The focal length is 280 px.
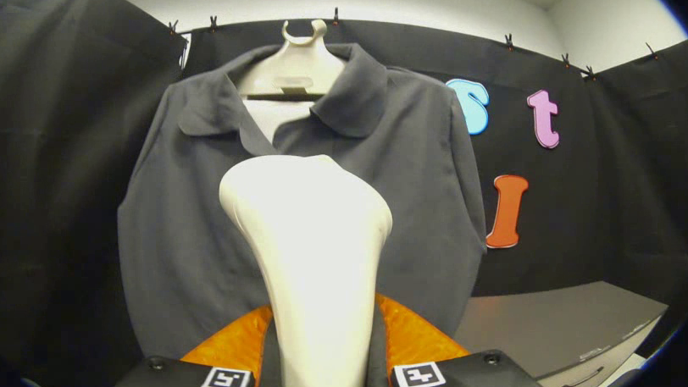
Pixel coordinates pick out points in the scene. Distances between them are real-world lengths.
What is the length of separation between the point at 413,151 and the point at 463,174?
0.063m

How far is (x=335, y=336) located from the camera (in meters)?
0.093

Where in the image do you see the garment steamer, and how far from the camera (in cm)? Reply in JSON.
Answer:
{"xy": [311, 268], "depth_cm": 11.0}

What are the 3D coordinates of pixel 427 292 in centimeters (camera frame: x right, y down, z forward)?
(8.6, 11.5, 25.7)

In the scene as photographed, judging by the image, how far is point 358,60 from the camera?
0.267 meters

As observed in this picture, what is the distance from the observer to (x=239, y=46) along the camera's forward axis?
106.2 centimetres

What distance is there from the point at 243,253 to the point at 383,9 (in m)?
1.593

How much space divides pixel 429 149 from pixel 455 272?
5.86 inches

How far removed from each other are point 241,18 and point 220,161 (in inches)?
59.64

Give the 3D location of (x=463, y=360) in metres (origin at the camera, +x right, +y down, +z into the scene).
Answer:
(0.039, 0.062, 0.068)

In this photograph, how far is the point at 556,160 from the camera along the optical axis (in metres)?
1.002

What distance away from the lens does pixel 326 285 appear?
0.107 m

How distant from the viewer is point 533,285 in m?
1.018

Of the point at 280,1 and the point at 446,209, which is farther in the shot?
the point at 280,1

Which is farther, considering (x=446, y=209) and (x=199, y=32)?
(x=199, y=32)

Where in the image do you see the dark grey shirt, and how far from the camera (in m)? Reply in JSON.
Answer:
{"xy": [201, 242], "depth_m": 0.261}

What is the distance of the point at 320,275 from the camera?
0.109m

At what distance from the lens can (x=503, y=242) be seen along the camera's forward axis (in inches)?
40.48

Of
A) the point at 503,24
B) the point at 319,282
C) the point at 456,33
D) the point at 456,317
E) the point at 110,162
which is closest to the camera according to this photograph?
the point at 319,282

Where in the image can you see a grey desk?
(555, 328)

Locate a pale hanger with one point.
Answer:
(294, 69)
